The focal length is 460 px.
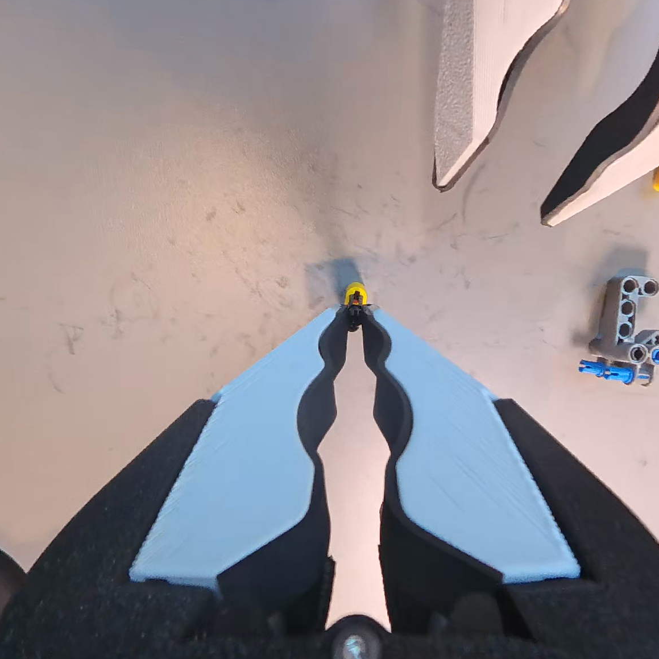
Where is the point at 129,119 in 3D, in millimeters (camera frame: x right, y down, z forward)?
(-63, -66, 157)

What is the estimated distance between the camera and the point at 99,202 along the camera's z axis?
0.166 m

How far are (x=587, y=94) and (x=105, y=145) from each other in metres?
0.158

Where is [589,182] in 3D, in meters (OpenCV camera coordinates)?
(0.063, -0.035, 0.108)

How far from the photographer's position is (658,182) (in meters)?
0.153

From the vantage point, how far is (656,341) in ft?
0.538

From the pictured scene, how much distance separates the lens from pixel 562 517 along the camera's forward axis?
67mm

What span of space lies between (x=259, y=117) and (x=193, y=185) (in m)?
0.032

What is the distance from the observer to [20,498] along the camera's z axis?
210 millimetres

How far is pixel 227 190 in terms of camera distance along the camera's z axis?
0.535 feet

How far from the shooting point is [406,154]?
0.514 ft

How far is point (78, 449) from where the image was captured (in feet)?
0.658

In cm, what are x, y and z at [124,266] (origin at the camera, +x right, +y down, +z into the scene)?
(-7.3, -2.2, 17.3)

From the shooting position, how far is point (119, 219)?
0.168 metres
